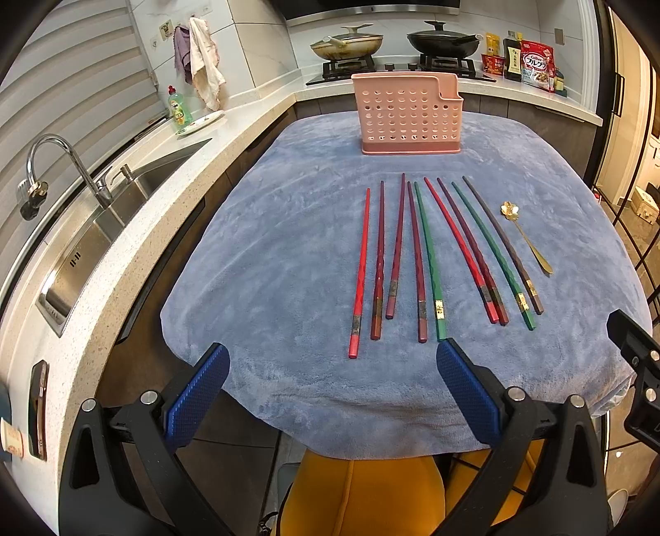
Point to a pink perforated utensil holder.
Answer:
(408, 118)

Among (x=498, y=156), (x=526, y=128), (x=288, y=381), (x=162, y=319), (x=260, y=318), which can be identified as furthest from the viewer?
(x=526, y=128)

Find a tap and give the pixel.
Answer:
(81,169)

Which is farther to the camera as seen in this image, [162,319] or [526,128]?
[526,128]

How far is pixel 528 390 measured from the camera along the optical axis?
150 mm

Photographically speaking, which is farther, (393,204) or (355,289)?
(393,204)

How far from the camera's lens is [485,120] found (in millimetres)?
494

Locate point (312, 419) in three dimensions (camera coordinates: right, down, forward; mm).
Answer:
(-18, 147, 214)

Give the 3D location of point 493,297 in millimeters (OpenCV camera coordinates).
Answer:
(158, 29, 210)

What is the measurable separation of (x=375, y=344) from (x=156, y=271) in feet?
1.068

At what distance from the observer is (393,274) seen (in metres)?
0.248

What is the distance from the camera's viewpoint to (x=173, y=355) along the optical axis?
341 millimetres

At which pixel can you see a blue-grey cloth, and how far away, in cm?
(289, 248), 30.2 cm

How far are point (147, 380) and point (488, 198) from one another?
574 mm

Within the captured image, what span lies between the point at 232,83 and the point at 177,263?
80.4 cm

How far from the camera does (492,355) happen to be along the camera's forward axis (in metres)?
0.178

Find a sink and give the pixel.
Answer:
(103, 231)

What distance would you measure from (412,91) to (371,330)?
0.360m

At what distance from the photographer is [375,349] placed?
0.207m

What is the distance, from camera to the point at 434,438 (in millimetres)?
188

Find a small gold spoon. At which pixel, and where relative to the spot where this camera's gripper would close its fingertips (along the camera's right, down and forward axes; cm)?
(526, 239), offset (24.3, -6.9, 11.5)

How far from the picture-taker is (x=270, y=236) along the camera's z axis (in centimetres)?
32.0
